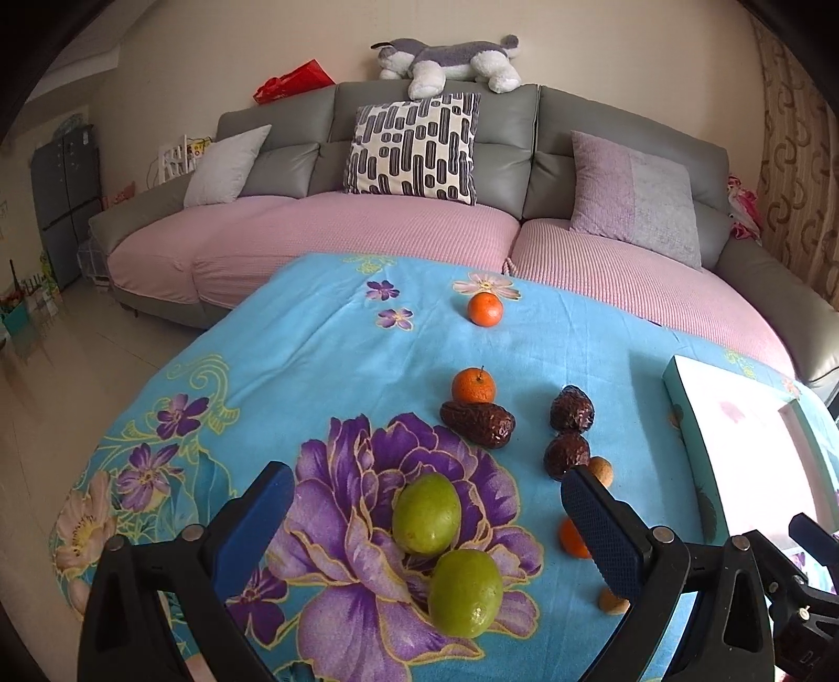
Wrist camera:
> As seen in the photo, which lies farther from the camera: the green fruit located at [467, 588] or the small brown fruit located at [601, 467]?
The small brown fruit, I'd say.
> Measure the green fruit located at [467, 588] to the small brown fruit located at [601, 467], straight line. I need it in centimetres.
~12.1 centimetres
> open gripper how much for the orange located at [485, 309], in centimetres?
I'd say 3.8 centimetres.
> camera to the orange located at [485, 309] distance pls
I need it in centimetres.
I'd estimate 32.2 centimetres.
